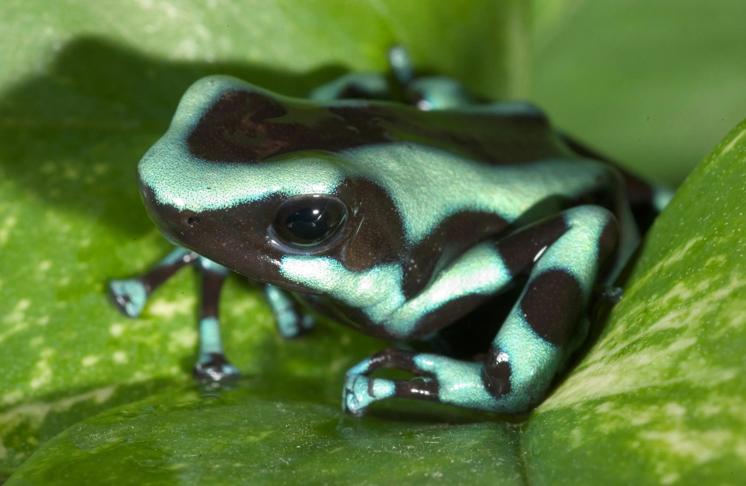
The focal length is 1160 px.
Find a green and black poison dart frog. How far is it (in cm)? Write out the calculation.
Pixel: (393, 226)
Opposite edges: (139, 177), (617, 270)
Size in the image = sqrt((617 - 139)**2 + (270 - 177)**2) = 487 px
Physical size ~ 3.2 cm
Distance = focal length * physical size / size in the image = 1160 * 3.2 / 487 = 7.6 cm
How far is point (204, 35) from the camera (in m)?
0.09
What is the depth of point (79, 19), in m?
0.09
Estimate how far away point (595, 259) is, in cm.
7.8
